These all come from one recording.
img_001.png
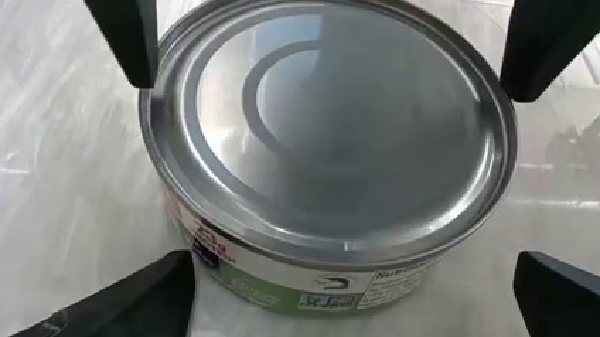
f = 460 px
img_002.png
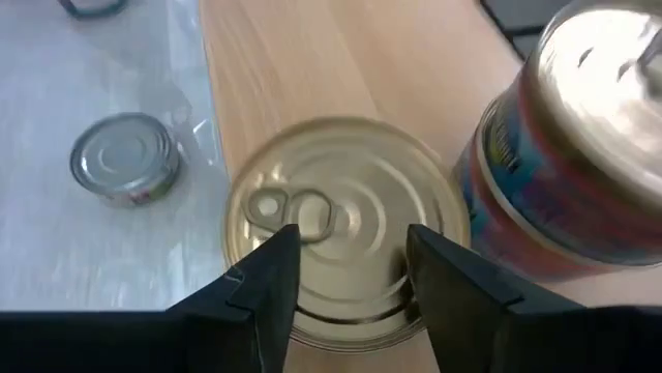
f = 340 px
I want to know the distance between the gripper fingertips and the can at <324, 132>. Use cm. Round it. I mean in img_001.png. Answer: Approx. 4 centimeters.
